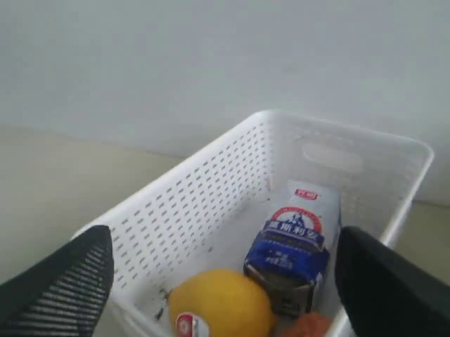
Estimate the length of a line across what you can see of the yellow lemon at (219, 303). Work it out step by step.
Actual span ≈ 6.2 cm
Opposite edges: (168, 303), (269, 303)
Span in the image = 269 - 168 = 101 px
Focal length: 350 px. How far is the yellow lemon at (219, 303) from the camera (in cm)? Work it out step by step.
Depth = focal length * actual span / span in the image = 350 * 6.2 / 101 = 21.5 cm
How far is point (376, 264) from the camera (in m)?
0.093
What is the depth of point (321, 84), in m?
0.306
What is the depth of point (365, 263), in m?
0.099
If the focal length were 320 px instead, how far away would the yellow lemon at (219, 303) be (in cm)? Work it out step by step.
Depth = focal length * actual span / span in the image = 320 * 6.2 / 101 = 19.6 cm
